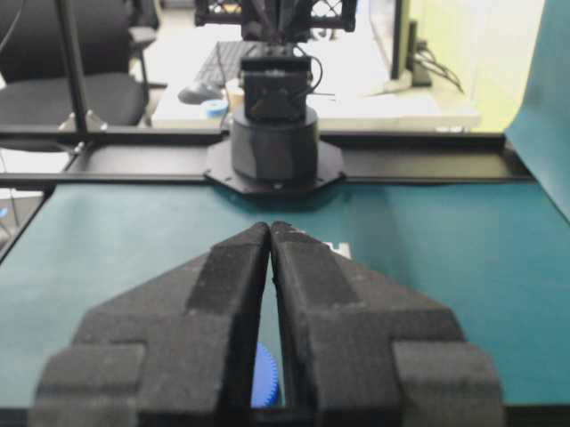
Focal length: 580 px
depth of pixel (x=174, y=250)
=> 67.4 cm
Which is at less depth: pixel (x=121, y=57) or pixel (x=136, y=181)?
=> pixel (x=136, y=181)
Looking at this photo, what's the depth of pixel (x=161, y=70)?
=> 339.2 cm
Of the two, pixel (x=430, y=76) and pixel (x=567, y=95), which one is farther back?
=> pixel (x=430, y=76)
